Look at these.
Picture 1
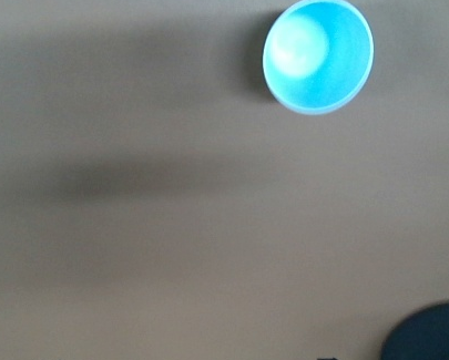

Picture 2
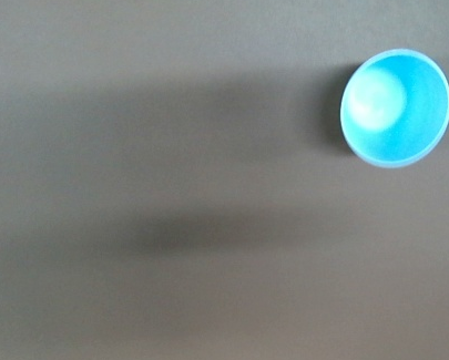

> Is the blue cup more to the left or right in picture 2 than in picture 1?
right
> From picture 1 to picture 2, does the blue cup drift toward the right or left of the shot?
right
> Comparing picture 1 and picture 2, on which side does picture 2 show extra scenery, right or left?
left
